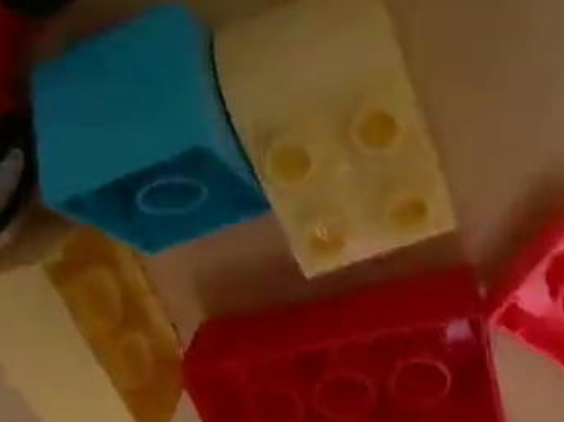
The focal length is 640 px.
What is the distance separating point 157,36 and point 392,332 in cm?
6.9

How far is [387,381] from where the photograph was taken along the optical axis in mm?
132

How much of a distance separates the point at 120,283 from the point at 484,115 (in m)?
0.09

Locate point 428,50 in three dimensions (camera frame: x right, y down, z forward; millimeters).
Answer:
(29, -31, 127)

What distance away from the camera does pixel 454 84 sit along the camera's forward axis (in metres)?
0.13

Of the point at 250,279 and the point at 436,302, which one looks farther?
the point at 250,279

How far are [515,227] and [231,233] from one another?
0.06 meters

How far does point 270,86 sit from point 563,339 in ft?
0.27

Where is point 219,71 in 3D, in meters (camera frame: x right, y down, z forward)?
(-0.011, -0.024, 0.119)

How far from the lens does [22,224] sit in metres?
0.15

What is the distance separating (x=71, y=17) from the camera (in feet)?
0.44

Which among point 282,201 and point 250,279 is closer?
point 282,201

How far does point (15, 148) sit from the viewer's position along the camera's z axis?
130 mm

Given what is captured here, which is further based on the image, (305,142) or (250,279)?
(250,279)

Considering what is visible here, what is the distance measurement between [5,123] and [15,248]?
0.02m

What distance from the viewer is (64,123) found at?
117mm

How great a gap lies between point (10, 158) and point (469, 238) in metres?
0.10

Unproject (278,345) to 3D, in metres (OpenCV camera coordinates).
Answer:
(-0.001, 0.028, 0.132)

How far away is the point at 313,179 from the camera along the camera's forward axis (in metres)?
0.12

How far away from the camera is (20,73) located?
13.4 cm

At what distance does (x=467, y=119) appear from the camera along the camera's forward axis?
0.429ft
